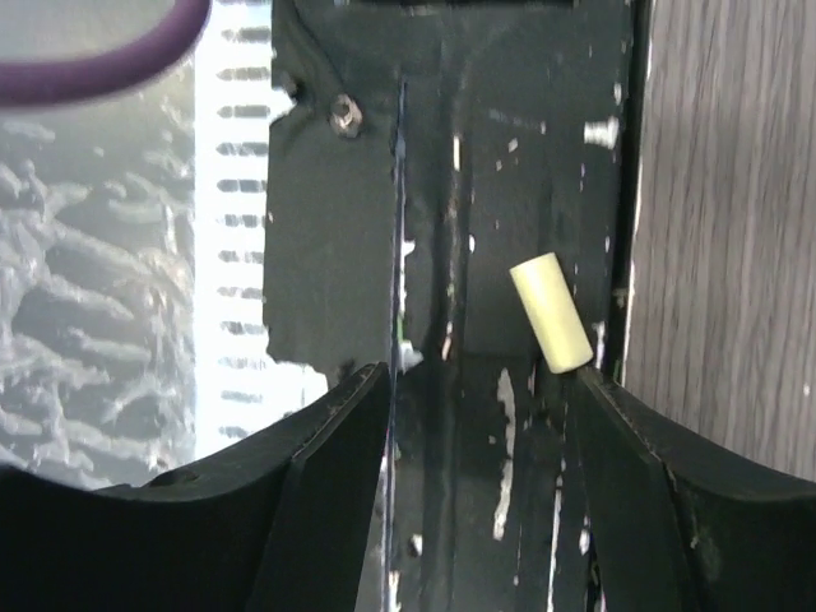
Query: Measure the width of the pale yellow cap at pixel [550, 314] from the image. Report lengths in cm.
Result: Maybe 1.3 cm.
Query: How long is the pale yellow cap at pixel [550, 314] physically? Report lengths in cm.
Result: I make the pale yellow cap at pixel [550, 314] about 3.2 cm.
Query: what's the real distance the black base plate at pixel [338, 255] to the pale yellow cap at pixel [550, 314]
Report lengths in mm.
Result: It comes to 64 mm.
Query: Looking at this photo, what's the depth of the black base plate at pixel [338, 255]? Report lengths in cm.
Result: The depth is 16.0 cm.
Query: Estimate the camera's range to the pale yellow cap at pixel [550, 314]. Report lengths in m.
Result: That's 0.148 m.
